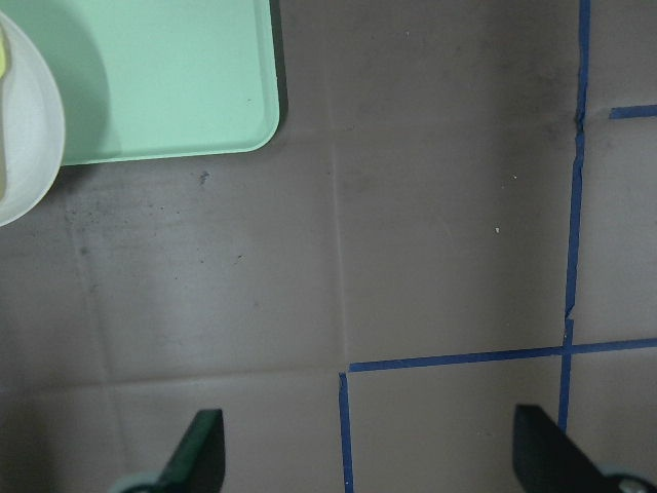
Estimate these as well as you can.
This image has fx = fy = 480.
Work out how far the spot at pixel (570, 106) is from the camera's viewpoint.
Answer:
Maybe 434 mm.
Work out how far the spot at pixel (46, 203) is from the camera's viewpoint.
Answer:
Maybe 442 mm.
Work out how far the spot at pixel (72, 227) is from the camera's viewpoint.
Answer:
Maybe 449 mm.
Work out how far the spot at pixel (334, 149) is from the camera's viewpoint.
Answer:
Maybe 437 mm.
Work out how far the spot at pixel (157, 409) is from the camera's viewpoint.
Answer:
Maybe 501 mm.
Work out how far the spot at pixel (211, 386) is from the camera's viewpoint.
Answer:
Maybe 496 mm.
